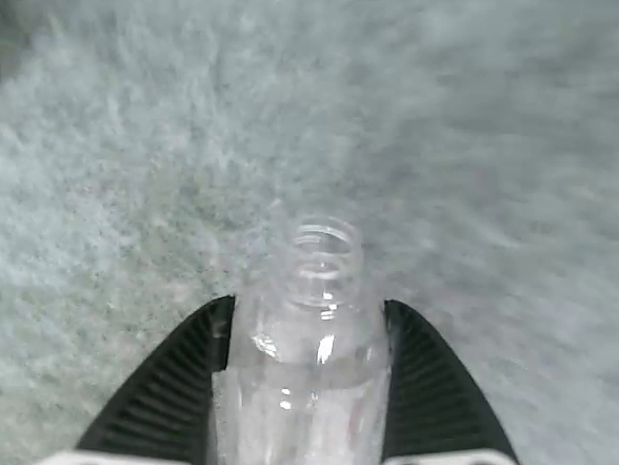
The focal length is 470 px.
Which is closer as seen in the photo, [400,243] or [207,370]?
[207,370]

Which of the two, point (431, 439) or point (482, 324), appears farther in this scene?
point (482, 324)

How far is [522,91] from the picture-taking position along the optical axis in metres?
0.139

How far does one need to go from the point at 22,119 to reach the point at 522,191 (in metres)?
0.161

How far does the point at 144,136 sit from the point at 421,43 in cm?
9.0

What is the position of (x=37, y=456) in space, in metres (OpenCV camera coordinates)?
(-0.121, 0.100, 0.215)

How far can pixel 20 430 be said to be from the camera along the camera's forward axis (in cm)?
21.0

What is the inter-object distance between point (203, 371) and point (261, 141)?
0.076m

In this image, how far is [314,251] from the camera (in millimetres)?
155

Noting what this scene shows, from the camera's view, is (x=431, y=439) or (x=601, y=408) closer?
(x=431, y=439)

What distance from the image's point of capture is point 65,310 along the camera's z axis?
18.5 centimetres

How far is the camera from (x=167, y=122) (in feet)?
0.497

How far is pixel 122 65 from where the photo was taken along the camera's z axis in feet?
0.476

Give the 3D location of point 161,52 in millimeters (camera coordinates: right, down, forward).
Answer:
(-43, -53, 142)

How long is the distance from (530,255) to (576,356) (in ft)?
0.166

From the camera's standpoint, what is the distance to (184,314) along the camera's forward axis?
0.595ft

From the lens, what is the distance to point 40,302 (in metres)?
0.184
